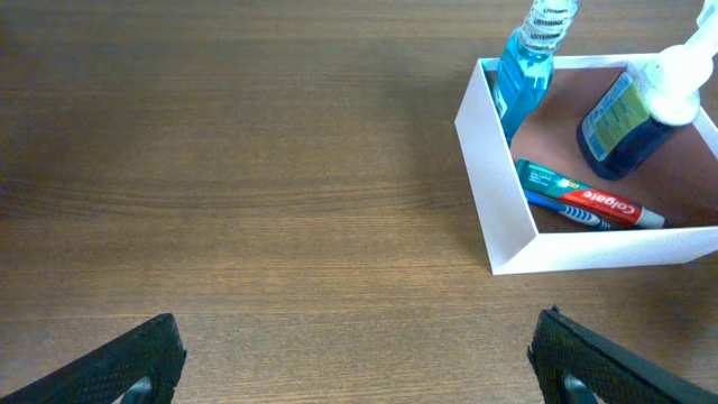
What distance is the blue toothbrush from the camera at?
Roughly 36.3 centimeters from the viewpoint.
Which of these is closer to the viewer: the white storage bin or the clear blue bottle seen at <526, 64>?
The clear blue bottle, by the look of it.
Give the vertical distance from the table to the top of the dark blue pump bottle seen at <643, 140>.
It reaches 8.4 centimeters.
